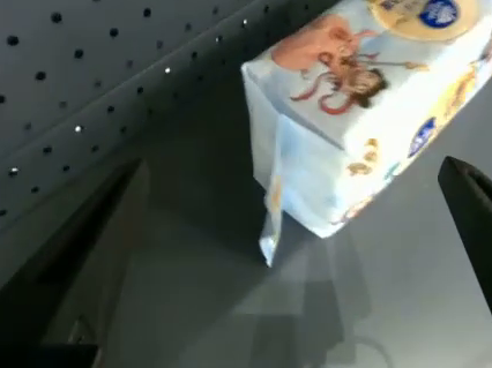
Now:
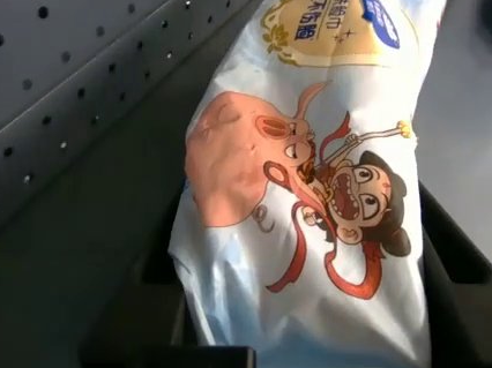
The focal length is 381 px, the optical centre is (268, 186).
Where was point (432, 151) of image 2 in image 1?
out of view
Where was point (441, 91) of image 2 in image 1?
out of view
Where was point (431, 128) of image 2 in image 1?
out of view
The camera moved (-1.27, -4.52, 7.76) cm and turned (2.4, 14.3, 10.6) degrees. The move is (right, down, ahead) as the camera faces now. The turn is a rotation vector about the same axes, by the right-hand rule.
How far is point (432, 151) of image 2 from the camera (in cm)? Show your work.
Match in image 1: out of view, so can't triangulate
Depth ≈ 24.7 cm
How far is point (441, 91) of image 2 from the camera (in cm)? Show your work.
Match in image 1: out of view, so can't triangulate
Depth ≈ 27.9 cm
